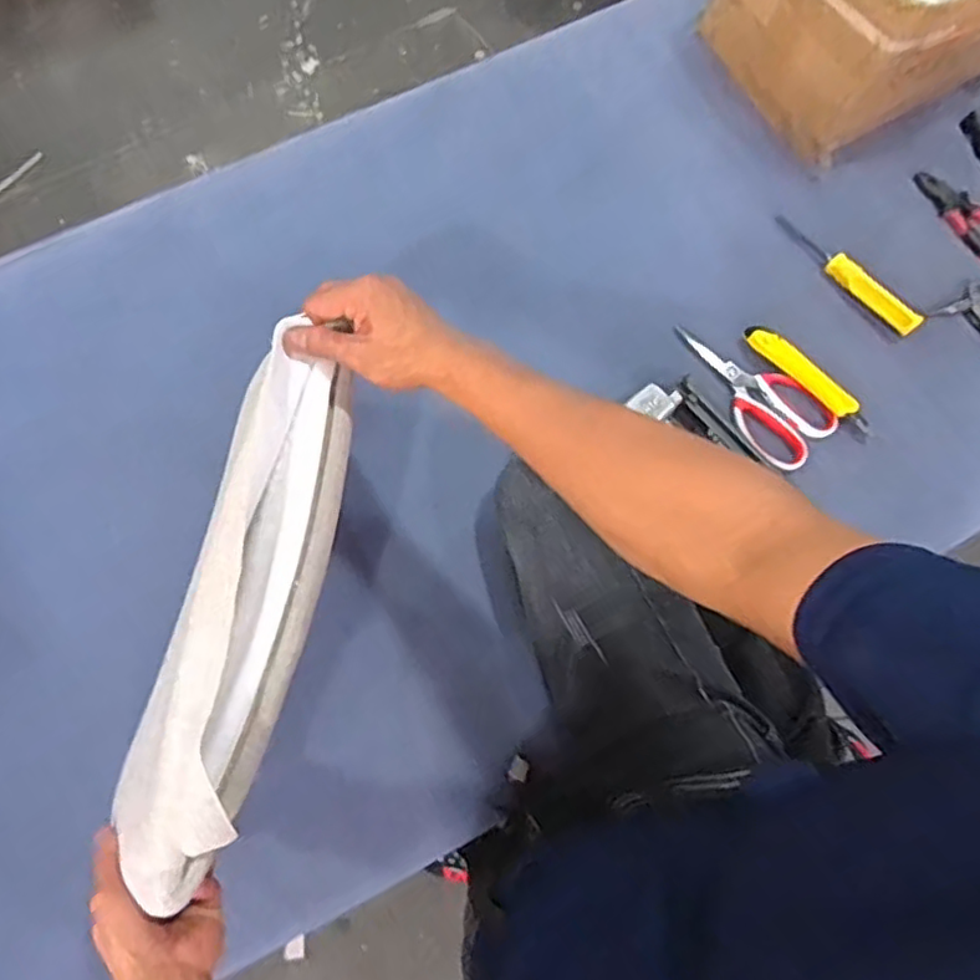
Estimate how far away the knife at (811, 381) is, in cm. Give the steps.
Edge pixels: (745, 330), (866, 426)
True size across the view ≈ 16.5 cm
Size in the image = √((866 − 745)² + (426 − 330)²) = 154 px
Focal length ≈ 720 px
Distance from the camera = focal length × true size / size in the image = 720 × 16.5 / 154 = 77.1 cm
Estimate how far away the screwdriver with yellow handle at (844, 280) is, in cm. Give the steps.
Edge pixels: (775, 219), (917, 330)
True size across the view ≈ 20.2 cm
Size in the image = √((917 − 775)² + (330 − 219)²) = 180 px
Distance from the camera = focal length × true size / size in the image = 720 × 20.2 / 180 = 80.8 cm
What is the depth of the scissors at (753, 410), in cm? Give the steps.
Edge pixels: (675, 330), (808, 459)
True size across the view ≈ 19.8 cm
Size in the image = √((808 − 675)² + (459 − 330)²) = 185 px
Distance from the camera = focal length × true size / size in the image = 720 × 19.8 / 185 = 77.1 cm
